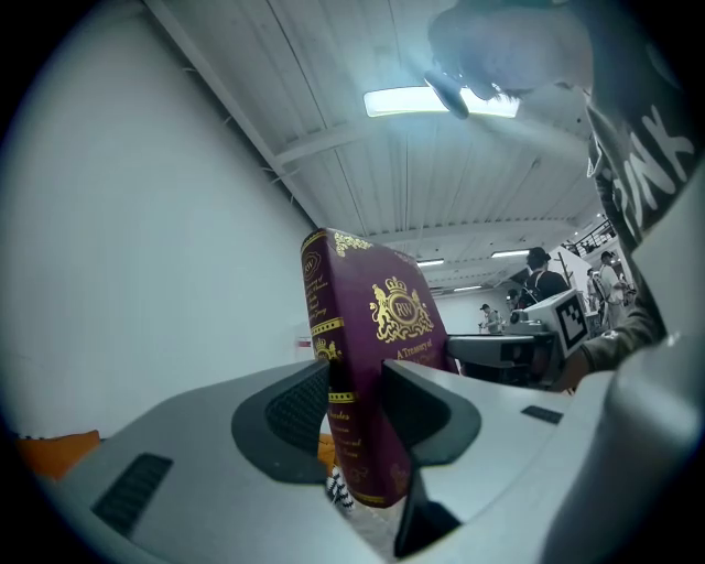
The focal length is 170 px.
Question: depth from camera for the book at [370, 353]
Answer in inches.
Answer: 4.0in

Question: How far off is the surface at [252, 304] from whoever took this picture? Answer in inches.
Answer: 45.1in

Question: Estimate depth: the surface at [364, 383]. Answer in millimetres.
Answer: 93mm

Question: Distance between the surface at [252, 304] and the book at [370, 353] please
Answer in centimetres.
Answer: 131.5cm

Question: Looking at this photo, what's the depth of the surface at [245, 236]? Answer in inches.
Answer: 44.1in

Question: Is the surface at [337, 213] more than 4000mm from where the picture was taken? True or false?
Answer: False

